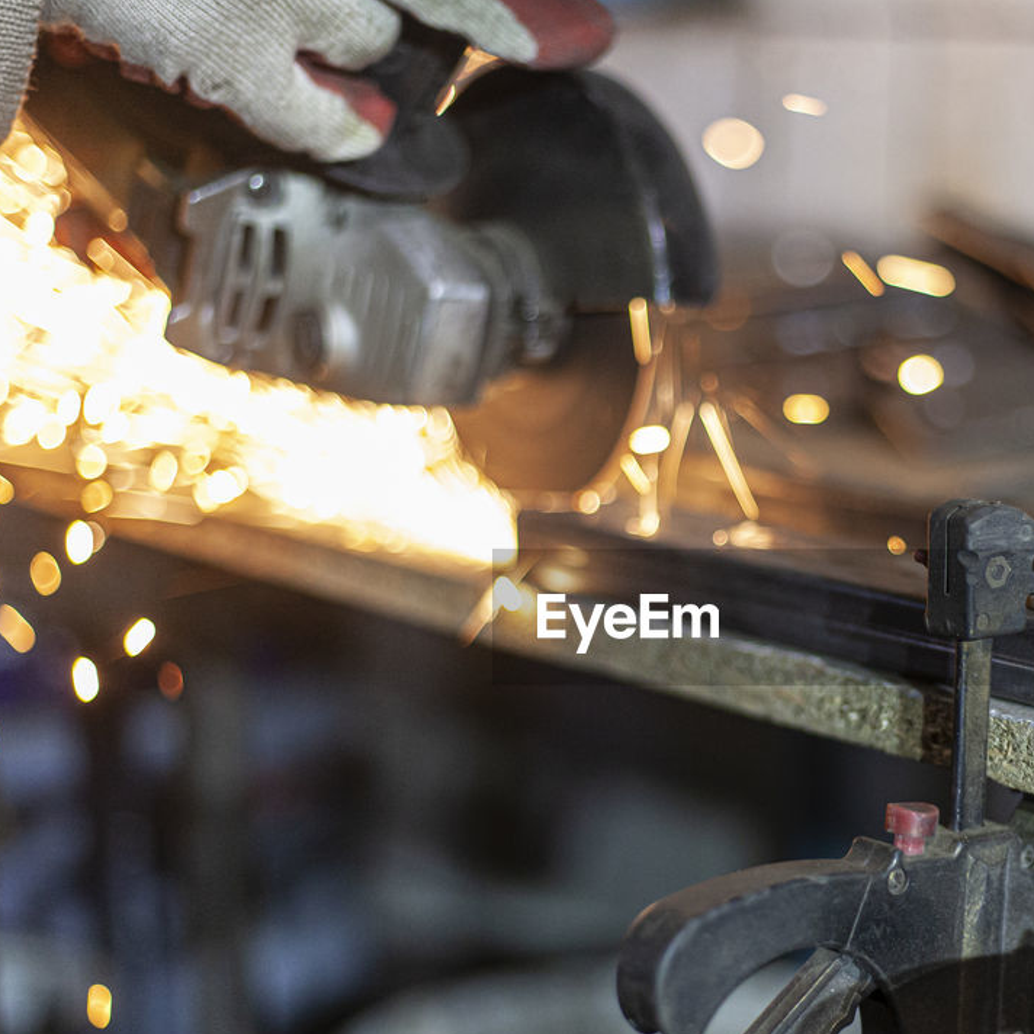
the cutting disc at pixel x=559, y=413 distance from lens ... 769 millimetres
